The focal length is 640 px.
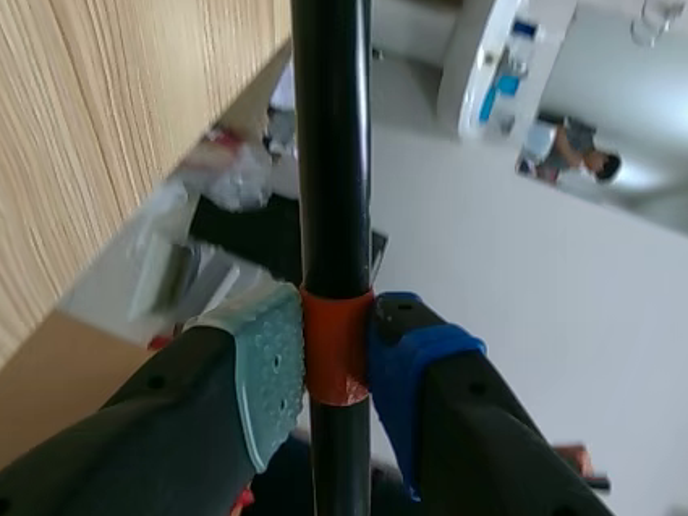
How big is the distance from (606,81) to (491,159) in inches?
18.22

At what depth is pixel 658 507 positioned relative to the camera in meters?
2.111

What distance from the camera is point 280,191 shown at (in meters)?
2.058

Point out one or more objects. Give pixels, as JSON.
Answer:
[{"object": "rod", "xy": [332, 120]}]

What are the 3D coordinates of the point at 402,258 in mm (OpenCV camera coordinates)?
(213, 2, 2283)

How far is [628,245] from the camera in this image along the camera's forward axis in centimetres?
211.2

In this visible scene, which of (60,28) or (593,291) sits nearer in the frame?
(60,28)

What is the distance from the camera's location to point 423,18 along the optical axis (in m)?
1.983

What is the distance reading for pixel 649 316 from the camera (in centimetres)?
210.3

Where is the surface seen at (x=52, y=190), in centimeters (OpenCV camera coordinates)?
(-11.2, -2.6, 25.4)

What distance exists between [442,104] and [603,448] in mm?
1319

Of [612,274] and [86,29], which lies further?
[612,274]

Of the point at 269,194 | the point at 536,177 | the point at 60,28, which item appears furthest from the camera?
the point at 536,177

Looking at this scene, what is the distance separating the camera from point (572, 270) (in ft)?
7.073

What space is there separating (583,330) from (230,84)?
80.05 inches

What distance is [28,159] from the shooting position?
23.6cm

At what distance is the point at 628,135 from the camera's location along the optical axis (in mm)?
2102

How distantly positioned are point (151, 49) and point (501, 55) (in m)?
2.018
